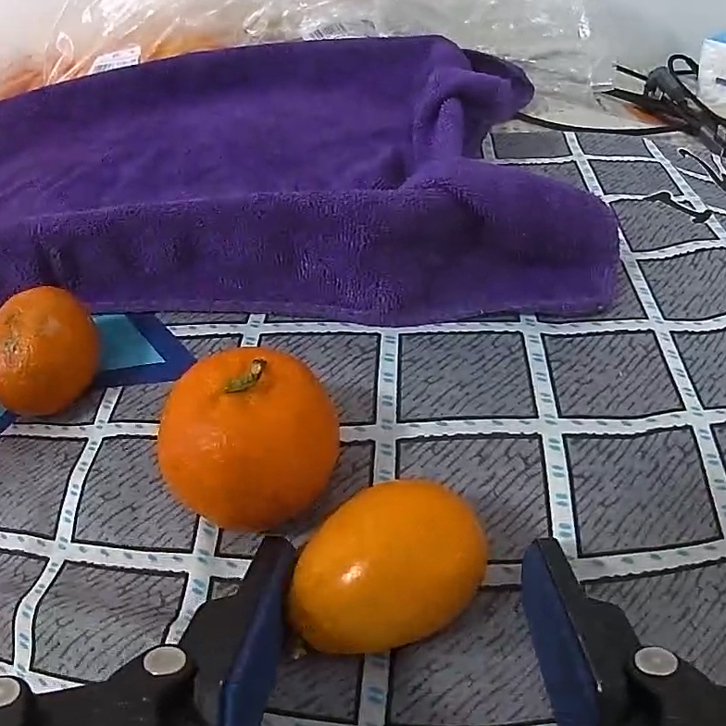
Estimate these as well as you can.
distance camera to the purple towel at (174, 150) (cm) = 25.6
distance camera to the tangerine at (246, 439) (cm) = 11.0
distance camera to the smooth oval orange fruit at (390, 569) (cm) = 10.0
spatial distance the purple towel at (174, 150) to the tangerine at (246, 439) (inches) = 8.7
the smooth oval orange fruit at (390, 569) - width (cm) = 4.2
